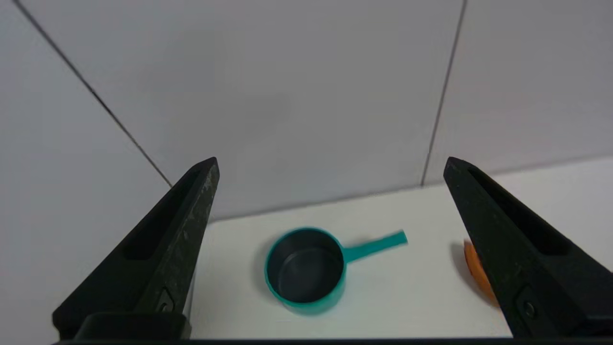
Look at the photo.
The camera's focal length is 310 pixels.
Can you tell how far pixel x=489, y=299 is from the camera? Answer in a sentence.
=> It's 417 mm away.
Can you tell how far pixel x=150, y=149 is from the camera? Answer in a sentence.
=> It's 410 mm away.
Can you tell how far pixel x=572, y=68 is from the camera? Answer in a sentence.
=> It's 372 mm away.
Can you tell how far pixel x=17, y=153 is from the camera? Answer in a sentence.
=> It's 360 mm away.
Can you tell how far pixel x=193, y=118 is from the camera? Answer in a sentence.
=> It's 378 mm away.
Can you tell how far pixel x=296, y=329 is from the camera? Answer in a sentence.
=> It's 434 mm away.
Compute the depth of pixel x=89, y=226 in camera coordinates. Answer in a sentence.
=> It's about 459 mm away.
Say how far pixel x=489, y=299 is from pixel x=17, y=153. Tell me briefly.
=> Around 625 mm.
